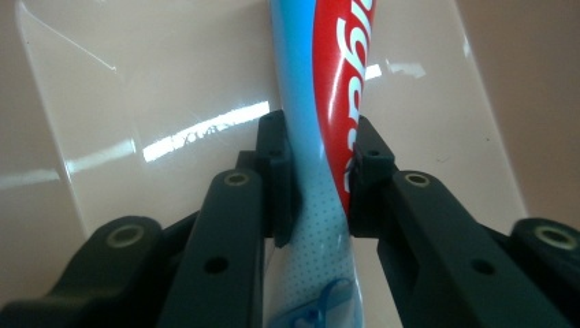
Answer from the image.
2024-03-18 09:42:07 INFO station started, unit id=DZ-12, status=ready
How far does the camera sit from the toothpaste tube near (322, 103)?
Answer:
Roughly 8.7 centimeters.
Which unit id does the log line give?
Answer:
DZ-12
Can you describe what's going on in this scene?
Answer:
Two dark gripper fingers reach in from the bottom of the view, on either side of a glossy tube with red, blue and white coloring. Behind it is a smooth, pale, shiny surface with bright streaks of reflected light. Brownish areas show along the edges.
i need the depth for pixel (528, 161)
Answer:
12.4 centimeters or so.
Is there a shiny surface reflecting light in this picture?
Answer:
Yes, there is.
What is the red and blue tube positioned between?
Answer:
It is between the two dark gripper fingers.
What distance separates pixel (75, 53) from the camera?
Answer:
Estimated at 11.1 centimeters.
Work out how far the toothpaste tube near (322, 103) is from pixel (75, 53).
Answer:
They're about 9.6 centimeters apart.
